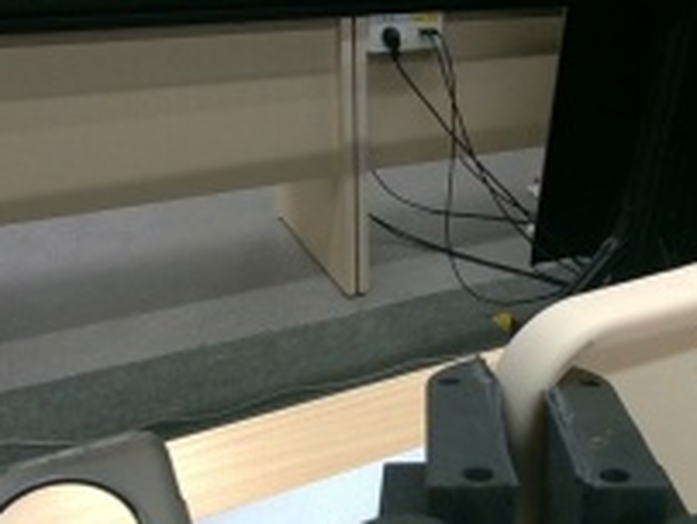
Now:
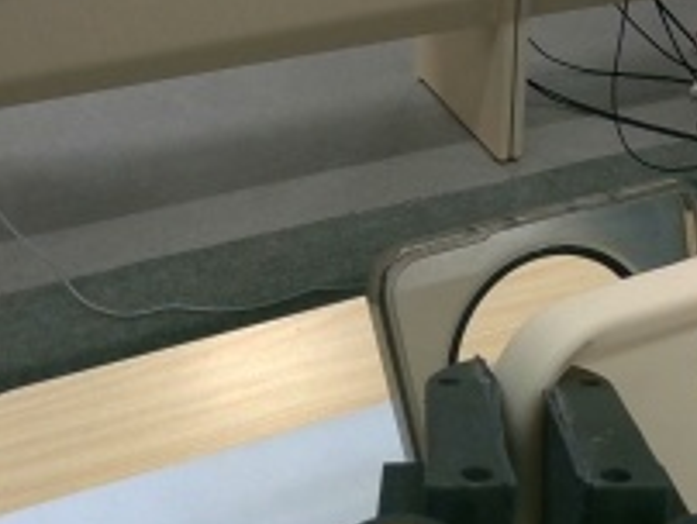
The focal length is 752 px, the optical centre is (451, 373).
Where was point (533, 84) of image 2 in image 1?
[381, 223]
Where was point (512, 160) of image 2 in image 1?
[359, 294]
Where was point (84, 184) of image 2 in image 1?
out of view
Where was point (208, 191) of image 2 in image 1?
[60, 324]
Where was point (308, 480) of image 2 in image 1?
out of view
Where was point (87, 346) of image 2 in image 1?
out of view
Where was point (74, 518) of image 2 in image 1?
out of view
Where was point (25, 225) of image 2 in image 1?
out of view
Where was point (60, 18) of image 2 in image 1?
out of view
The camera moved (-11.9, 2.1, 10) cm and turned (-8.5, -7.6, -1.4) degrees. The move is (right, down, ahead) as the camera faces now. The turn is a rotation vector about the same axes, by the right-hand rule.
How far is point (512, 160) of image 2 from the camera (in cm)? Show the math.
In image 1: (359, 294)
Lens distortion: small
Corrected for the turn = (359, 294) rotated by (8.5, 7.6, 1.4) degrees = (462, 178)
Parallax in x = 462 - 512 = -50 px
Pixels from centre = 462 - 451 = 11 px
Depth = (focal length * move right - pixels from centre * move ahead) / parallax = (752 * (-11.9) - 11 * 10) / (-50) = (-8948.8 - 110) / (-50) = -9058.8 / (-50) = 181.2 cm
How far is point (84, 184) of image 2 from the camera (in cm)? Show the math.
In image 1: out of view, so can't triangulate
Estimated depth: about 181.0 cm
